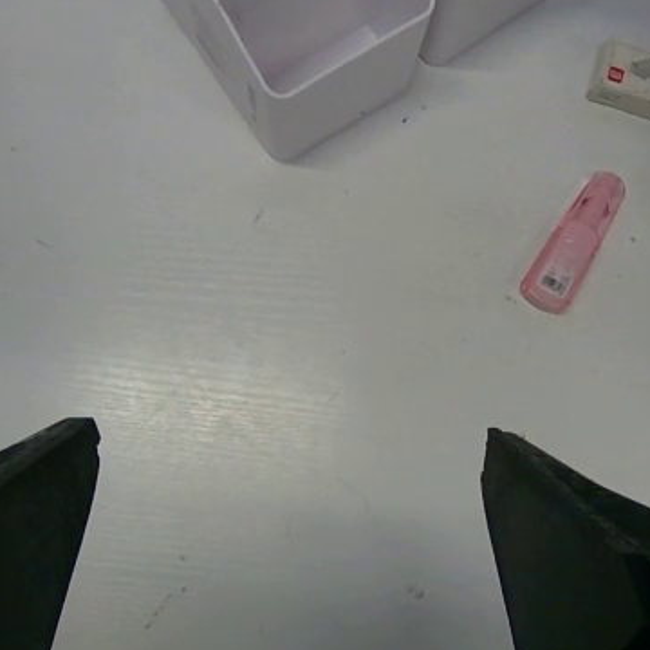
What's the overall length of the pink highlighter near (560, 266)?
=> About 87 millimeters
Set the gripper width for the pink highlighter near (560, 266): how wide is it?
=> About 25 millimeters
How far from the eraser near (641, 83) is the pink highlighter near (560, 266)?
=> About 115 millimeters
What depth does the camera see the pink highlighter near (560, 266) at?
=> About 371 millimeters
